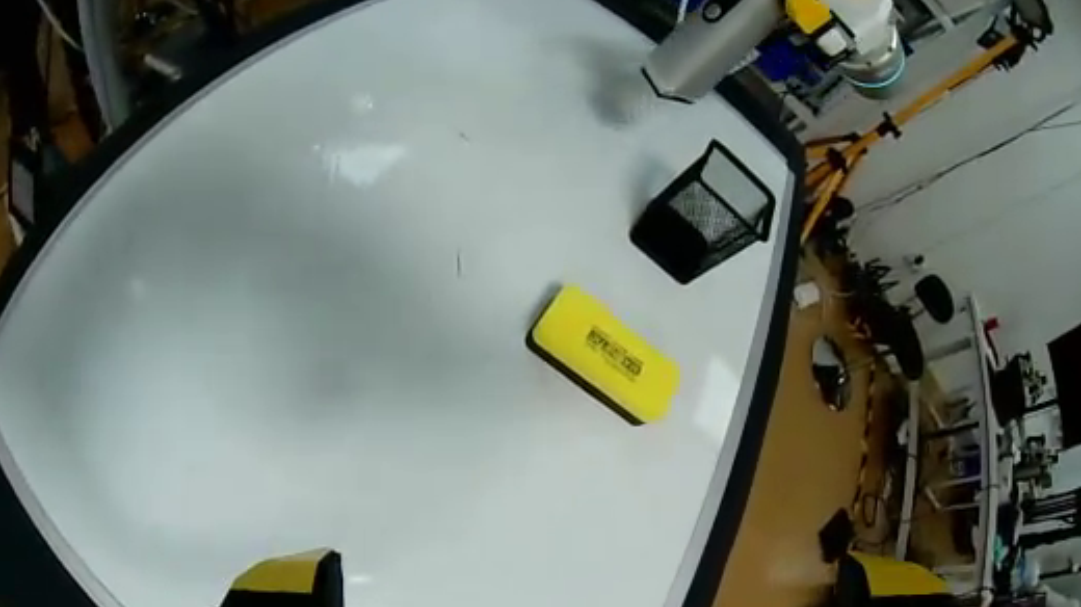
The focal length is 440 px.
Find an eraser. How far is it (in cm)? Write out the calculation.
Location: (601, 352)
Opposite edges: (542, 308), (671, 404)
Apparent size = sqrt((671 - 542)^2 + (404 - 308)^2) = 161 px
Physical size ≈ 11.3 cm
Depth = focal length * physical size / apparent size = 440 * 11.3 / 161 = 30.9 cm
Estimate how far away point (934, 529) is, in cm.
225.9
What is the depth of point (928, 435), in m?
2.170
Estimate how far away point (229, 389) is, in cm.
19.5
